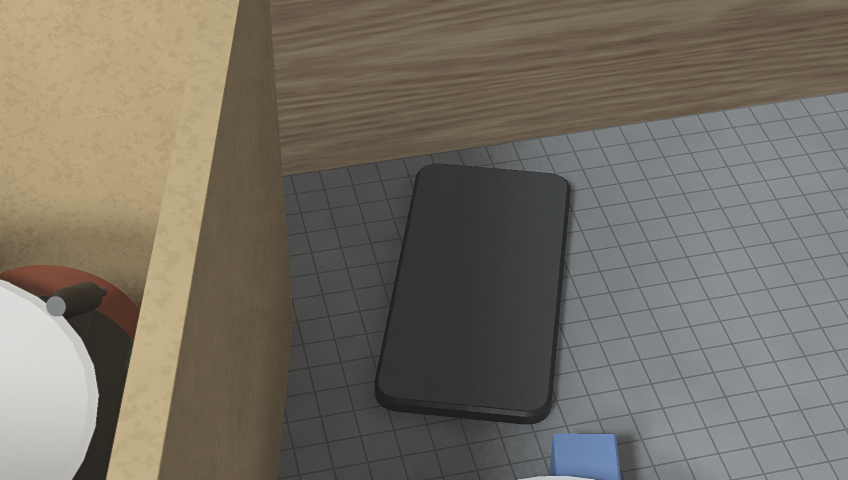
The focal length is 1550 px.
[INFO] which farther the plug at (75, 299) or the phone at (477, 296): The phone.
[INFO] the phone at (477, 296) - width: 7.4 cm.
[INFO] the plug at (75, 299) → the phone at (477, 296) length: 23.4 cm.
